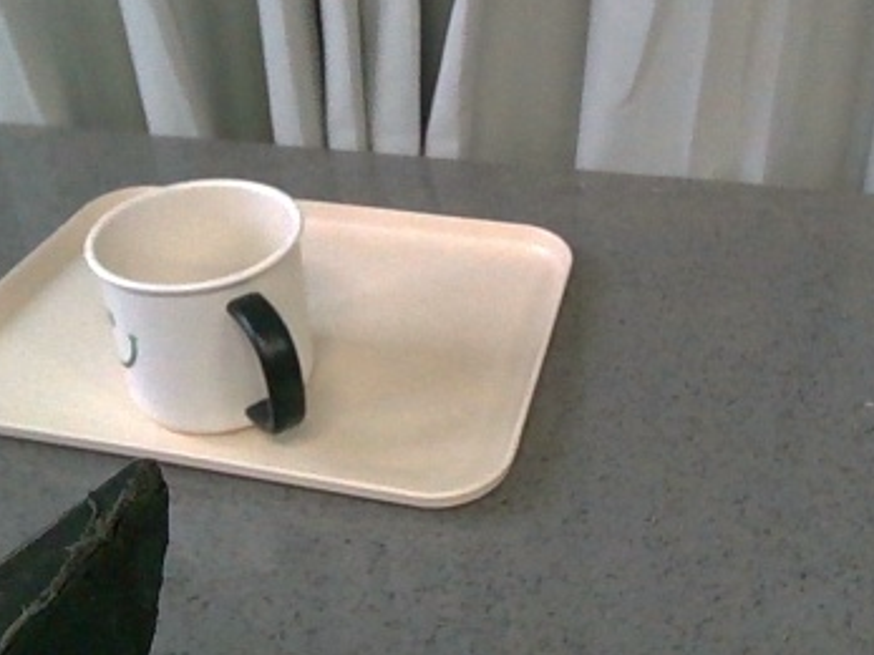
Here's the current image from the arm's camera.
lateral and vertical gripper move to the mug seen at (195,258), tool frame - Left: 16.2cm and down: 17.6cm
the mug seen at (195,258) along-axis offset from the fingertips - 35.8cm
